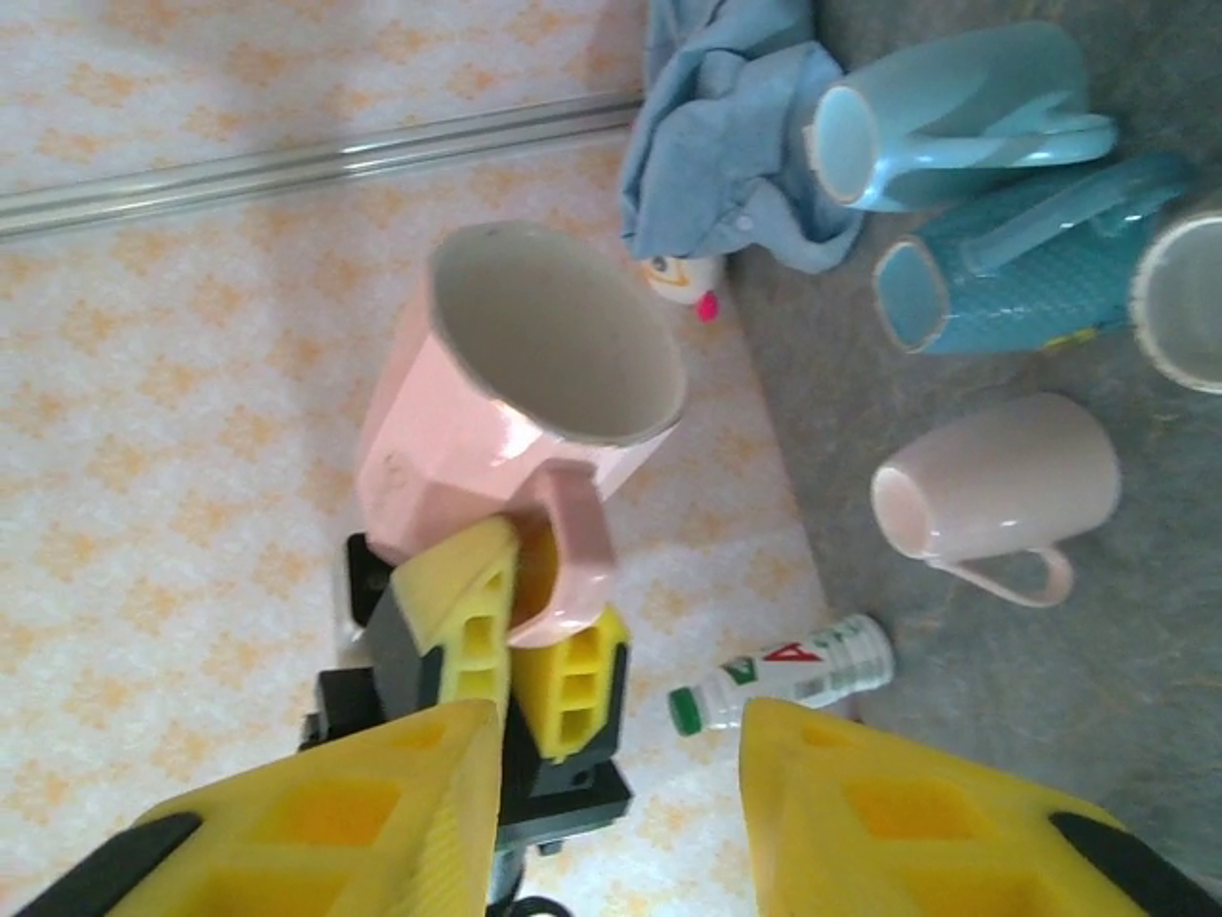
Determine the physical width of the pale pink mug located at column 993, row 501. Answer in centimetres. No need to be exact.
10 centimetres
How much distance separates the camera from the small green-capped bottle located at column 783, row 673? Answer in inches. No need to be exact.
25 inches
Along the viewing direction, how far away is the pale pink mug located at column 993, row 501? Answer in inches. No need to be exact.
15 inches
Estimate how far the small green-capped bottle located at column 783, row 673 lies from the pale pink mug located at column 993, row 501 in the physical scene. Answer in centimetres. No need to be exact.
32 centimetres
